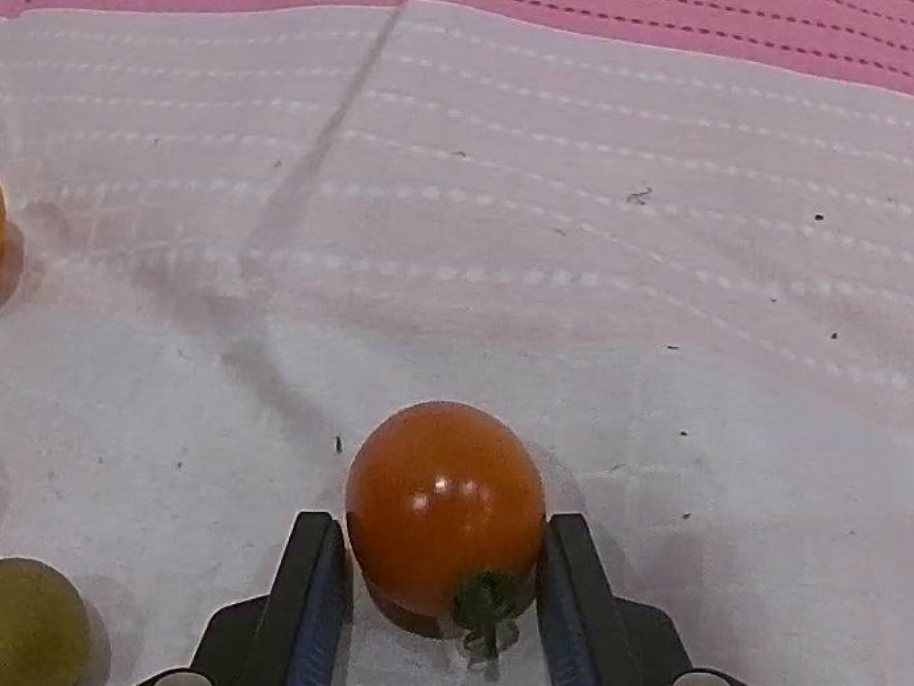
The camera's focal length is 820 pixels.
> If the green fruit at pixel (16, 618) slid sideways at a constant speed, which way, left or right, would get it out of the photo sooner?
Left.
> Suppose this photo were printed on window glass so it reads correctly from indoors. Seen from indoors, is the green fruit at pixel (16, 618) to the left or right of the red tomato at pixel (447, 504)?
Left.
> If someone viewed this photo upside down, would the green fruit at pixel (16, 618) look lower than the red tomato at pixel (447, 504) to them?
No.
